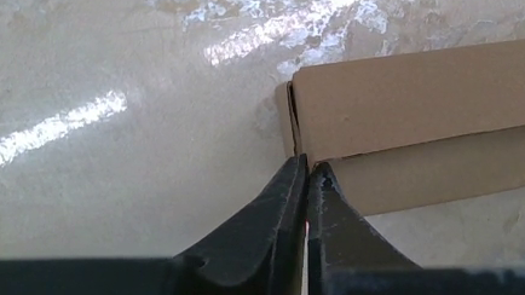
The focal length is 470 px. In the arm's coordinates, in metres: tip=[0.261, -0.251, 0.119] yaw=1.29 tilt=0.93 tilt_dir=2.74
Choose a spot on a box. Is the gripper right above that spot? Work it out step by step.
Box: at (456, 123)
Going straight down, the gripper lands at: (283, 152)
Offset right in the image ≈ 0.052 m
Offset up in the image ≈ 0.015 m
Image right, in the arm's axes = (cos(yaw), sin(yaw)) = (cos(1.29), sin(1.29)) = (0.277, 0.961)
Image up, in the arm's axes = (-sin(yaw), cos(yaw)) = (-0.961, 0.277)
Move = offset right × image right + offset up × image up = 0.052 × (0.277, 0.961) + 0.015 × (-0.961, 0.277) = (0.000, 0.054) m
Target = tip + move = (0.261, -0.251) + (0.000, 0.054) = (0.261, -0.197) m
Length of the move = √(0.000² + 0.054²) = 0.054 m
Lined up (within 0.02 m)? 0.054 ≥ 0.02, so no
